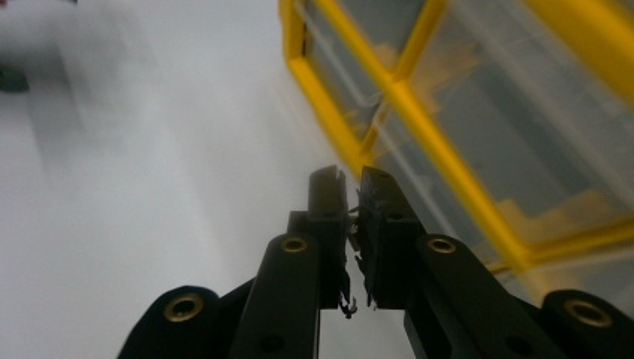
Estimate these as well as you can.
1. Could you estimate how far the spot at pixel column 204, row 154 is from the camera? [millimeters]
about 302 millimeters
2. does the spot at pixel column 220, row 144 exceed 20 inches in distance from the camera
no
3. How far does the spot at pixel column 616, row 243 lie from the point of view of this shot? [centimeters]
about 11.5 centimeters
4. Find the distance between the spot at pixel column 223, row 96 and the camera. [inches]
about 12.9 inches
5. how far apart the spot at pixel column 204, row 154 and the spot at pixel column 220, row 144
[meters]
about 0.018 meters
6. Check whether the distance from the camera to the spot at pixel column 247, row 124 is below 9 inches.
no
